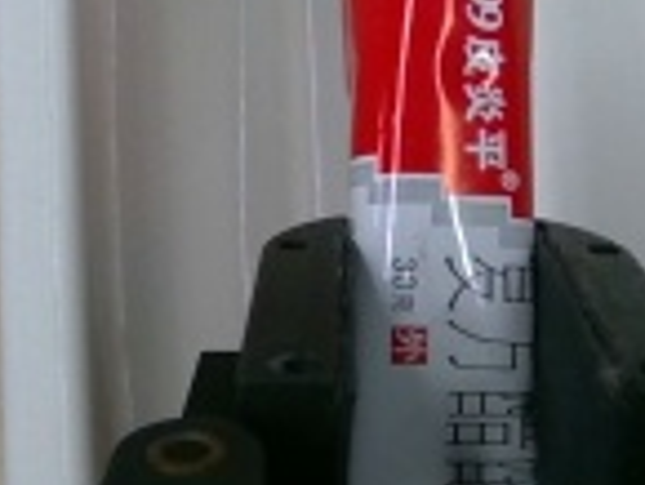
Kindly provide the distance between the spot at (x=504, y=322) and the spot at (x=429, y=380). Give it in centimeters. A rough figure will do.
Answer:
Approximately 1 cm
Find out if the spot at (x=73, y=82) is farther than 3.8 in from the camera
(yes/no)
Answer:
Yes
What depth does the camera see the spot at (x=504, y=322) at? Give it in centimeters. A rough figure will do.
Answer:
Approximately 9 cm
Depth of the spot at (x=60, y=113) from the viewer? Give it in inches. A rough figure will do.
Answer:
Approximately 8 in
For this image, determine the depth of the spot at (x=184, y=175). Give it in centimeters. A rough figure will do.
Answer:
Approximately 21 cm
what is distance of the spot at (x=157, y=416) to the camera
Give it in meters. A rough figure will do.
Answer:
Approximately 0.21 m
